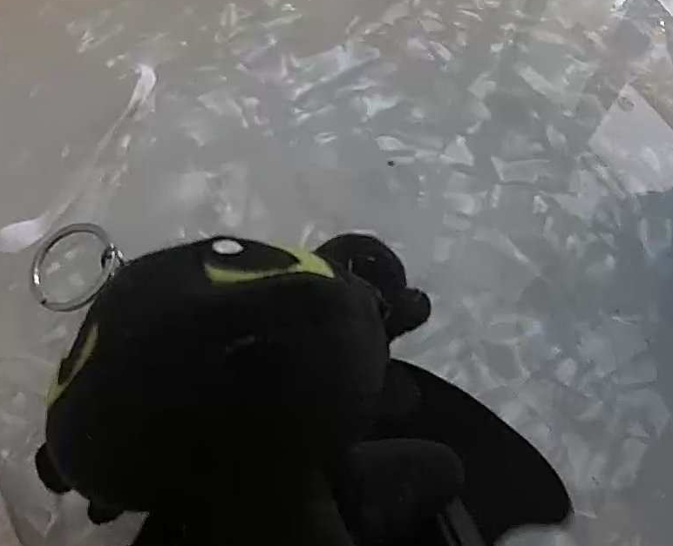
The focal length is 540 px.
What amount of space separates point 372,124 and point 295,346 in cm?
11.5

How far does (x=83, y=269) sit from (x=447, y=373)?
113mm

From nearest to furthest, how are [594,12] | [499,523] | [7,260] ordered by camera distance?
[499,523] < [7,260] < [594,12]

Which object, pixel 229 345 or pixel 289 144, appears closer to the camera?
pixel 229 345

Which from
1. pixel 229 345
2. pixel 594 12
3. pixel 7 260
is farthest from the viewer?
pixel 594 12

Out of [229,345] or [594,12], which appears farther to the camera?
[594,12]

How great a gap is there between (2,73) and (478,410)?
23.2 centimetres

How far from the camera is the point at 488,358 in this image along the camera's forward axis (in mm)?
146

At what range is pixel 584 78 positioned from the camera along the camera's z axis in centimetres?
19.9

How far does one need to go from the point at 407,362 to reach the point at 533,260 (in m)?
0.054

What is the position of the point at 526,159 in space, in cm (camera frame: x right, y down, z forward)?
(6.6, -4.1, 17.7)

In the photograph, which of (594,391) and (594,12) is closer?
(594,391)

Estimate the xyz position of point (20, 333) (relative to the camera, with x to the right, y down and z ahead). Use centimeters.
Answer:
(-9.7, 1.6, 14.3)

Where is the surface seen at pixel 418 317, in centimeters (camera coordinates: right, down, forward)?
(2.2, 1.1, 14.0)

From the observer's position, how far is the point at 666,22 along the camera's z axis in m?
0.231

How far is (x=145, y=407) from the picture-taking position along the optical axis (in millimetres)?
82

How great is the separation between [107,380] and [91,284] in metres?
0.078

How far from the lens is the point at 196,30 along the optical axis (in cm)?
20.0

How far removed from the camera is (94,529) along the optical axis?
0.395ft

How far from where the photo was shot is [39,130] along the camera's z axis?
0.177 meters

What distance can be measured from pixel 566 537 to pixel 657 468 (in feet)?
0.126

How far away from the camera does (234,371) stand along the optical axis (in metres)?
0.083

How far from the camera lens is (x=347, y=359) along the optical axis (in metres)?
0.088
